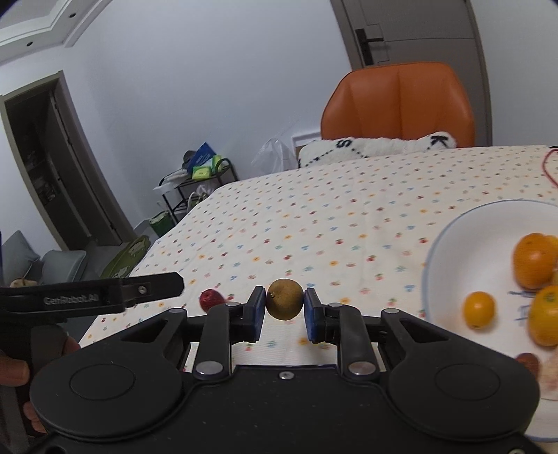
Prompt: Is the spot at (299, 126) or the spot at (496, 276) the nearer one?
Response: spot at (496, 276)

Prompt: Say how far the spot at (360, 85) is from the spot at (299, 126). I need it in cm. Roughly is fine. Leave out the unit.
Response: 97

Prompt: What's the distance to the spot at (167, 245) from the camera position? I need it in cm. Roughly is fine. Leave out the unit.
Response: 39

Prompt: In the actual world, the spot at (259, 443) is how far from the spot at (398, 321)? I need it in cm. Roughly is fine. Leave out the unit.
Response: 7

Prompt: Tell me the distance from the viewpoint to the spot at (259, 443). I need it in cm. Roughly is fine. Leave out the unit.
Response: 3

Prompt: What's the depth of the spot at (392, 203) in this frame? I need it in cm. Roughly is fine. Leave out the unit.
Response: 30

